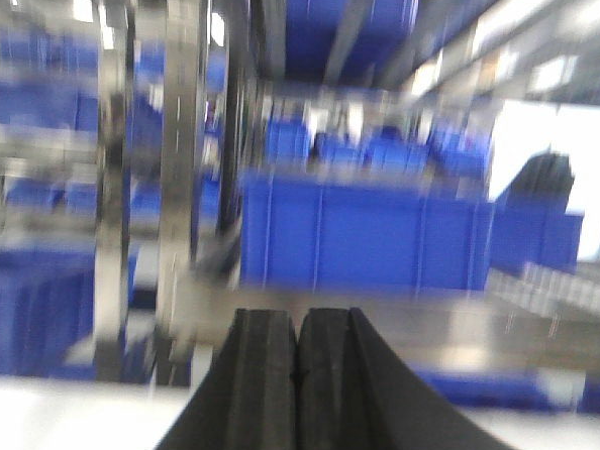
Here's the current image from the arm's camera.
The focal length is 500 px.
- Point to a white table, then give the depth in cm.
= (45, 422), 62.0 cm
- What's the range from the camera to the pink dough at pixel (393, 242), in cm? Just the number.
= Not in this picture
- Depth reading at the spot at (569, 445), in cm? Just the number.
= 64.1
